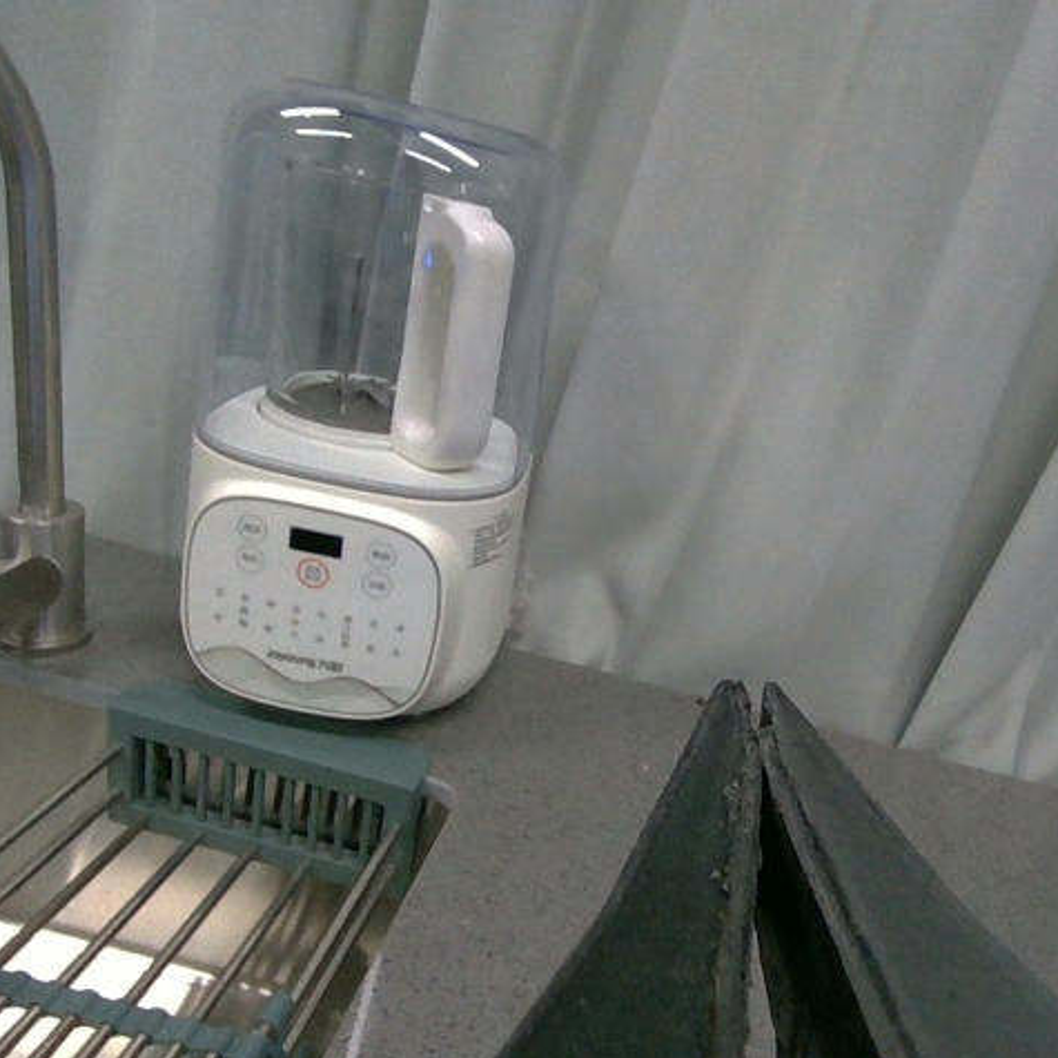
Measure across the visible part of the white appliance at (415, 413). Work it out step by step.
True span ~ 19.6 cm
Endpoints: (215, 389), (532, 427)
Span in the image = sqrt((532 - 215)**2 + (427 - 389)**2) = 319 px
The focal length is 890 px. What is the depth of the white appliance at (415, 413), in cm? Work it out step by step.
Depth = focal length * true span / span in the image = 890 * 19.6 / 319 = 54.7 cm
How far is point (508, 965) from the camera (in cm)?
42.5
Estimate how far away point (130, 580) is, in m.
0.67
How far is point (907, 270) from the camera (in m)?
0.59
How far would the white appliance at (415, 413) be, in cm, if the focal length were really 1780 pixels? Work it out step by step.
Depth = focal length * true span / span in the image = 1780 * 19.6 / 319 = 109.4 cm
